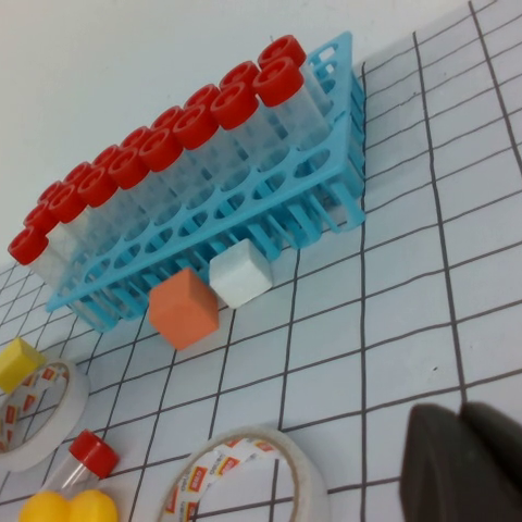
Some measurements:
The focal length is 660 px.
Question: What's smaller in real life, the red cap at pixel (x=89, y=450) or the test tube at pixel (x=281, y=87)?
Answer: the red cap

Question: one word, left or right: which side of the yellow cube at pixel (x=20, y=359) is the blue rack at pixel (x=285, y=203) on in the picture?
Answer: right

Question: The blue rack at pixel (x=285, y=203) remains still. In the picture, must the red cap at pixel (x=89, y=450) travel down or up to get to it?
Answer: up

